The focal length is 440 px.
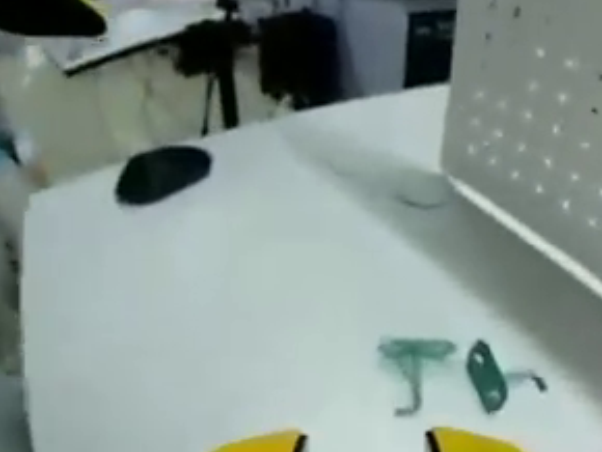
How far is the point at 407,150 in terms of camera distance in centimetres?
46.2

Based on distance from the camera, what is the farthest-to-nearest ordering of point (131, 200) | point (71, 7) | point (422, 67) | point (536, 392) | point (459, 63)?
1. point (422, 67)
2. point (131, 200)
3. point (459, 63)
4. point (536, 392)
5. point (71, 7)

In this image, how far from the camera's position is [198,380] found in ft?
0.798

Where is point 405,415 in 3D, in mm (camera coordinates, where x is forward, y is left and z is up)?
(216, -54, -102)

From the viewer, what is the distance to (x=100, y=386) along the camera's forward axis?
0.239m

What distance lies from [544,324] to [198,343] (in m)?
0.227

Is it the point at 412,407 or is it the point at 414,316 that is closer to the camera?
the point at 412,407

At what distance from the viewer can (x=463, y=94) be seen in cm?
34.5

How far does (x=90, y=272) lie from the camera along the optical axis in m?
0.326

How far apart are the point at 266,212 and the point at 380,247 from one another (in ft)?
0.347

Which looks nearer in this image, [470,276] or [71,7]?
[71,7]

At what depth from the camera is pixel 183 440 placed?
0.692 feet

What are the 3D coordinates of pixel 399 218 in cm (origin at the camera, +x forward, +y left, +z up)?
(36.1, -8.2, 0.6)

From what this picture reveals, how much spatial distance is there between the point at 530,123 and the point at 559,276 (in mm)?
119

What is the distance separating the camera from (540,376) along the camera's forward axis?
0.733 ft

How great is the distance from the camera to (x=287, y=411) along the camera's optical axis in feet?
0.735

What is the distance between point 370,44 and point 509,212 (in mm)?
2098

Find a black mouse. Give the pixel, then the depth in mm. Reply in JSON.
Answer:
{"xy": [167, 175], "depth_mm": 408}
